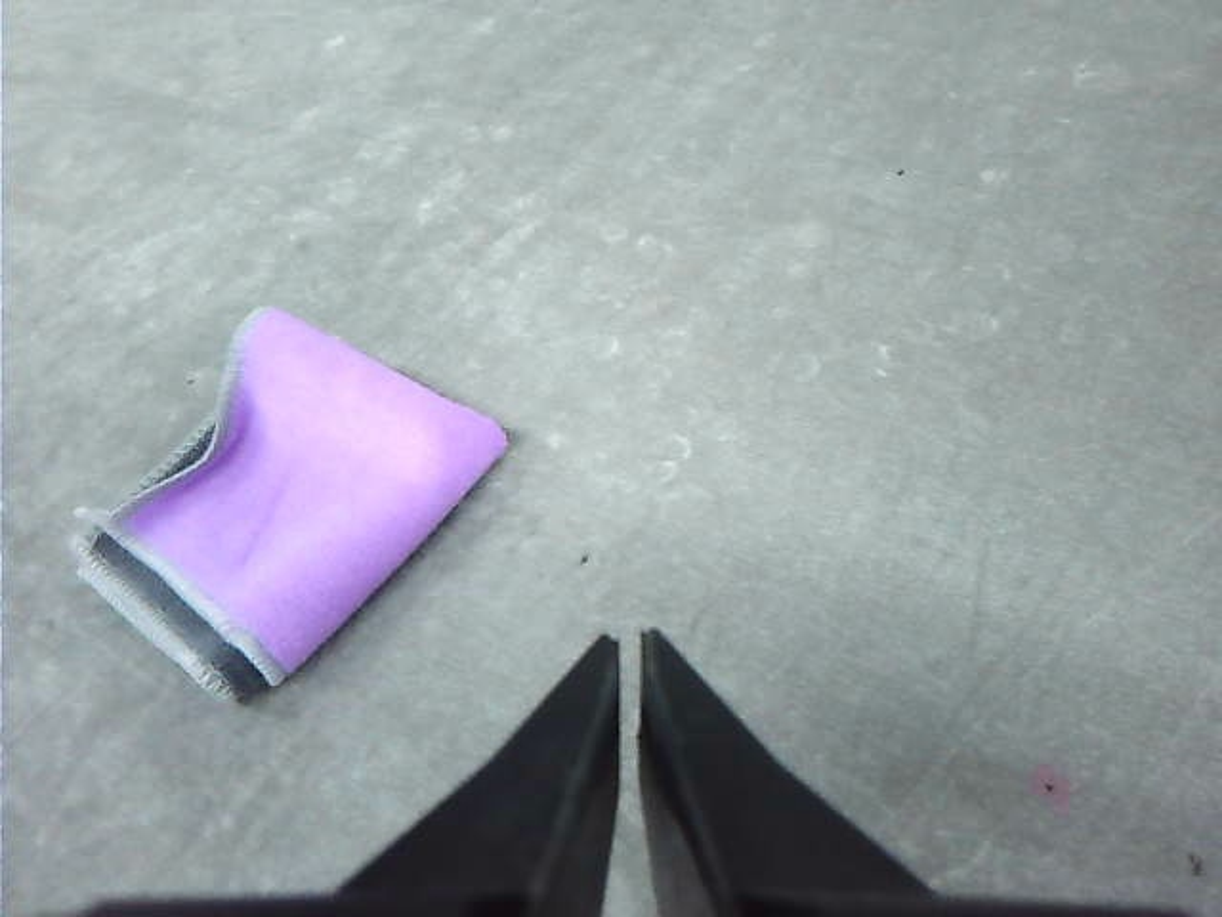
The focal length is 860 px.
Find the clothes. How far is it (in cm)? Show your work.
Position in the image: (296, 501)
Opposite edges: (151, 641), (390, 368)
Size in the image = sqrt((390 - 151)**2 + (641 - 368)**2) = 363 px
Physical size ~ 12.8 cm
Distance = focal length * physical size / size in the image = 860 * 12.8 / 363 = 30.3 cm
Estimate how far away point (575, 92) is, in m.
0.492
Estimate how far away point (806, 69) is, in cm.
47.0
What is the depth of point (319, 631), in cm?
29.2
